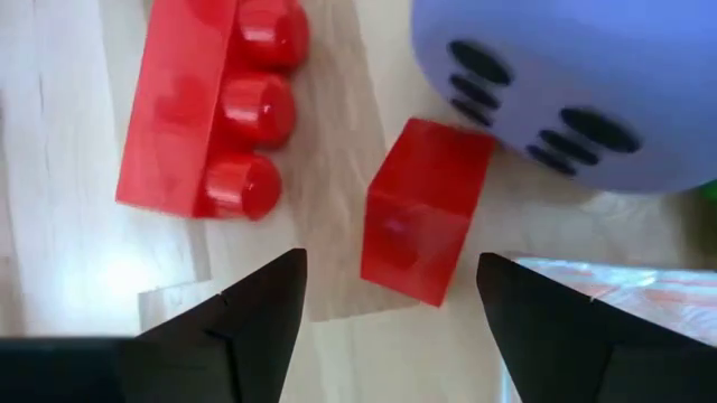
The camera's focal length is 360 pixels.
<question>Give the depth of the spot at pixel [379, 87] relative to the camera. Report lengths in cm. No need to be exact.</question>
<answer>It's about 15 cm away.</answer>
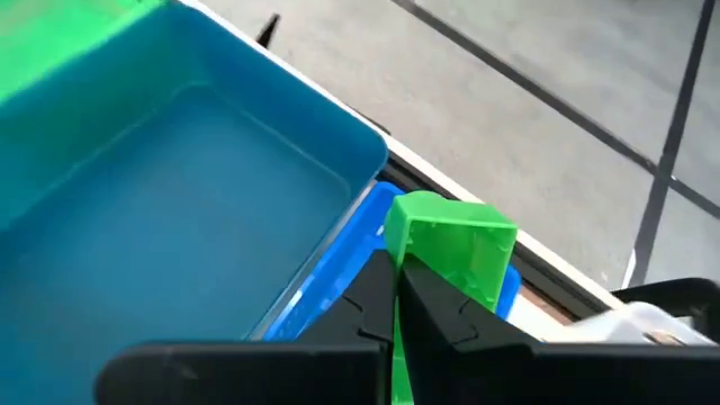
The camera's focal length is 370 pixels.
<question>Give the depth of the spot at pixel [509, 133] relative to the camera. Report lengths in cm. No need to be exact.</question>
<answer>It's about 155 cm away.</answer>
